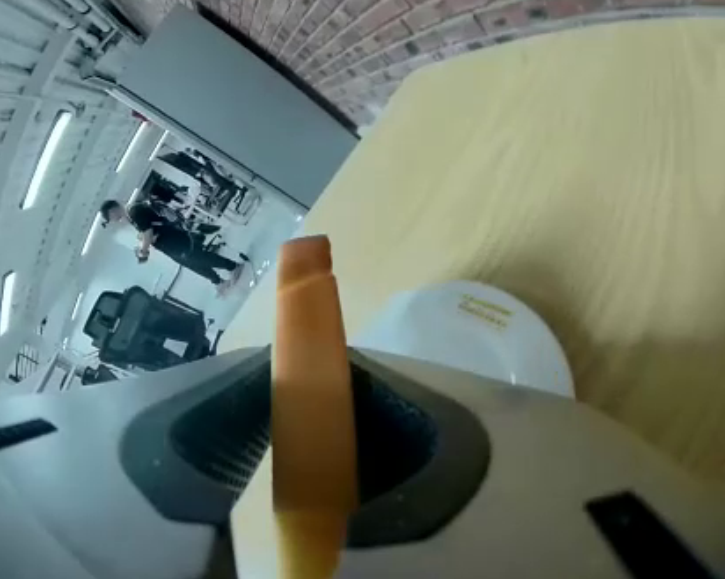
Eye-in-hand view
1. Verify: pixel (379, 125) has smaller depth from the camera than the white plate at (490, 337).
No.
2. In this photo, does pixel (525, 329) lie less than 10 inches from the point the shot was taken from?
Yes.
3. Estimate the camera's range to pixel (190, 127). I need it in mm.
Approximately 942 millimeters.
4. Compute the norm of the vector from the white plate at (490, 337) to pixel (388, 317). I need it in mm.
Approximately 77 millimeters.
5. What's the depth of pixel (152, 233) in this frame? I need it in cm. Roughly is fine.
Approximately 229 centimeters.
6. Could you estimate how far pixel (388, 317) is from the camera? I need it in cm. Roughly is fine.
Approximately 21 centimeters.
